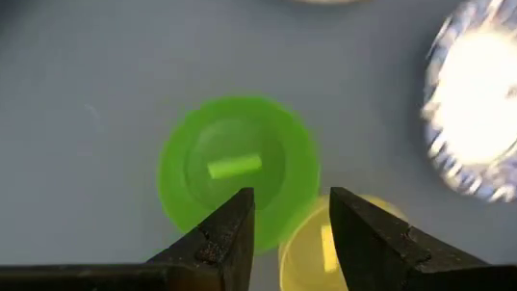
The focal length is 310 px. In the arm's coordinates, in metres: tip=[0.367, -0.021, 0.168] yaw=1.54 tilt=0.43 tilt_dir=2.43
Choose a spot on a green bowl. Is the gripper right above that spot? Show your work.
Green bowl: at (239, 145)
Where the gripper would land: (223, 166)
Error right in the image ≈ 0.013 m
Error up in the image ≈ 0.017 m
Image right, in the arm's axes = (cos(yaw), sin(yaw)) = (cos(1.54), sin(1.54)) = (0.031, 1.000)
Image up, in the arm's axes = (-sin(yaw), cos(yaw)) = (-1.000, 0.031)
Move = error right · image right + error up · image up = 0.013 · (0.031, 1.000) + 0.017 · (-1.000, 0.031) = (-0.017, 0.014) m
New position = tip + move = (0.367, -0.021) + (-0.017, 0.014) = (0.350, -0.007) m
Distance to move = √((-0.017)² + 0.014²) = 0.022 m
Lined up (within 0.02 m)? 0.022 ≥ 0.02, so no
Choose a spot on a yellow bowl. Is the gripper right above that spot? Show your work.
Yellow bowl: at (314, 288)
Where the gripper would land: (223, 166)
Error right in the image ≈ 0.088 m
Error up in the image ≈ -0.122 m
Image right, in the arm's axes = (cos(yaw), sin(yaw)) = (cos(1.54), sin(1.54)) = (0.031, 1.000)
Image up, in the arm's axes = (-sin(yaw), cos(yaw)) = (-1.000, 0.031)
Move = error right · image right + error up · image up = 0.088 · (0.031, 1.000) + (-0.122) · (-1.000, 0.031) = (0.125, 0.084) m
New position = tip + move = (0.367, -0.021) + (0.125, 0.084) = (0.492, 0.063) m
Distance to move = √(0.125² + 0.084²) = 0.151 m
Lined up (within 0.02 m)? 0.151 ≥ 0.02, so no
